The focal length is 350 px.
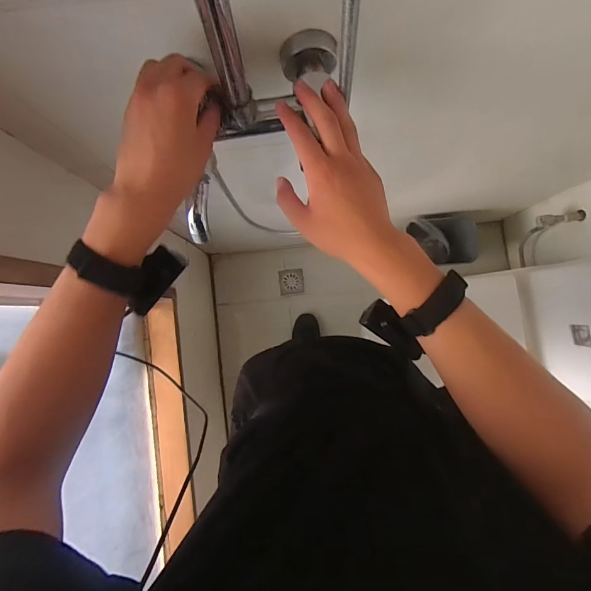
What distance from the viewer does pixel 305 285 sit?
144.4 cm

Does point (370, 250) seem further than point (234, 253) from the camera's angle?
No

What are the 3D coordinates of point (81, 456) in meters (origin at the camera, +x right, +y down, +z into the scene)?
(-0.407, 0.305, 0.678)

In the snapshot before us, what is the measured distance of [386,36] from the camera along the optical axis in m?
1.101

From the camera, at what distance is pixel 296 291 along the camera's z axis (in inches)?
57.08

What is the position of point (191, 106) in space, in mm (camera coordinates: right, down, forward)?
(-89, -161, 294)

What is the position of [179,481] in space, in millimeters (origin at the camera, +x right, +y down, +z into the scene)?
(-299, 479, 925)

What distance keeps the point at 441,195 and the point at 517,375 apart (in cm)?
126.8

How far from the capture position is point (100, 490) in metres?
0.704

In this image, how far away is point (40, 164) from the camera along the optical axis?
0.512 metres

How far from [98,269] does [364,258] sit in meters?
0.229

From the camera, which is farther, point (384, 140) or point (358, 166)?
point (384, 140)

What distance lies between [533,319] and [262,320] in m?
0.920

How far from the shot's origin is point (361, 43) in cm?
112.9

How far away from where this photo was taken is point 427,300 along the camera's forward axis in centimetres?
31.2

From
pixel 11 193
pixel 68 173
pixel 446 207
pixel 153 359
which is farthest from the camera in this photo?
pixel 446 207

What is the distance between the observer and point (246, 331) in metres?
1.454

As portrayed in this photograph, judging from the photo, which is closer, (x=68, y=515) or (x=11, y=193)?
(x=11, y=193)

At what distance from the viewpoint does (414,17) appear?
103.3cm

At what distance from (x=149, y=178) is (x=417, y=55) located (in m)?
1.183

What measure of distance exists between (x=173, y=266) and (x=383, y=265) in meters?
0.202

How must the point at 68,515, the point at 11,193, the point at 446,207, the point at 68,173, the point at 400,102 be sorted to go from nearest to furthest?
the point at 11,193
the point at 68,173
the point at 68,515
the point at 400,102
the point at 446,207

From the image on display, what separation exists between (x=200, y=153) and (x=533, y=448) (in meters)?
0.377
